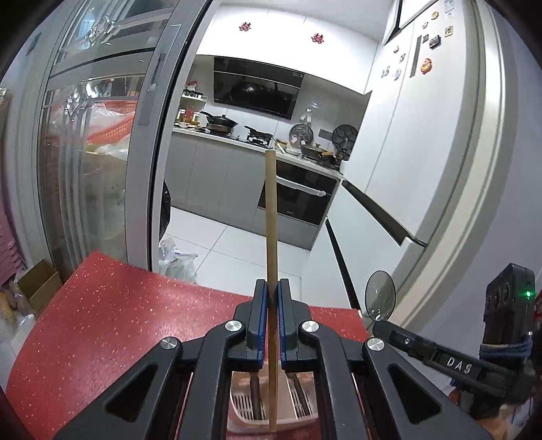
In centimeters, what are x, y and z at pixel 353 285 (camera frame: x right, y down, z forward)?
(29.0, 19.5, 69.5)

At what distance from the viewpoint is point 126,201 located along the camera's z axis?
37.2cm

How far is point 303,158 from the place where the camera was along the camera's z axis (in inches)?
72.15

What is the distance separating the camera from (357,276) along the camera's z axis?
0.693 metres

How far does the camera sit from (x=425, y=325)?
36.8 centimetres

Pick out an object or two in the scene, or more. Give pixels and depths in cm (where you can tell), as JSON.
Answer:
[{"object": "long light wooden utensil handle", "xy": [271, 210], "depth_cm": 10.6}, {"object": "pink slotted utensil holder", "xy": [242, 406]}]

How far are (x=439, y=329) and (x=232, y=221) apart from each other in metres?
1.817

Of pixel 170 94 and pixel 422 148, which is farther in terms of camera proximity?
pixel 422 148

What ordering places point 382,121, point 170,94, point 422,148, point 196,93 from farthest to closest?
point 196,93
point 382,121
point 422,148
point 170,94

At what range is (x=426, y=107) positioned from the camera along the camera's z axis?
17.29 inches

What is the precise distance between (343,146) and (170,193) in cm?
184.6

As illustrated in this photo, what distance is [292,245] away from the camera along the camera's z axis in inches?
78.25

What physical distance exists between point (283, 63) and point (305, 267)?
5.709 feet

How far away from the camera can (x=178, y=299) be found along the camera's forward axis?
0.406m

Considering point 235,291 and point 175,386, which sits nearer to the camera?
point 175,386

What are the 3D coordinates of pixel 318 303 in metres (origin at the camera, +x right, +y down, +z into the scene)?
(0.223, 0.357, 0.977)

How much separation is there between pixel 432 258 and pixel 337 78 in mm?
1764

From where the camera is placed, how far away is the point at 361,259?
2.304 feet
